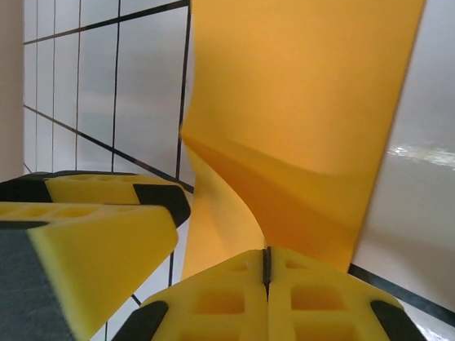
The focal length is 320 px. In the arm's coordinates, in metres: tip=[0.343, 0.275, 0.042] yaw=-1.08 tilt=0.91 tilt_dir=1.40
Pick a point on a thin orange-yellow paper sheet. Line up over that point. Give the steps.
Thin orange-yellow paper sheet: at (305, 33)
Spot straight below the gripper: (326, 248)
Gap right in the image ≈ -0.005 m
Gap up in the image ≈ 0.078 m
Image right, in the arm's axes = (cos(yaw), sin(yaw)) = (cos(-1.08), sin(-1.08)) = (0.471, -0.882)
Image up, in the arm's axes = (-sin(yaw), cos(yaw)) = (0.882, 0.471)
Move = gap right × image right + gap up × image up = -0.005 × (0.471, -0.882) + 0.078 × (0.882, 0.471) = (0.066, 0.041) m
New position = tip + move = (0.343, 0.275) + (0.066, 0.041) = (0.409, 0.316) m
Length of the move = √(0.066² + 0.041²) = 0.078 m
Lined up to begin with (within 0.02 m)? 0.078 ≥ 0.02, so no
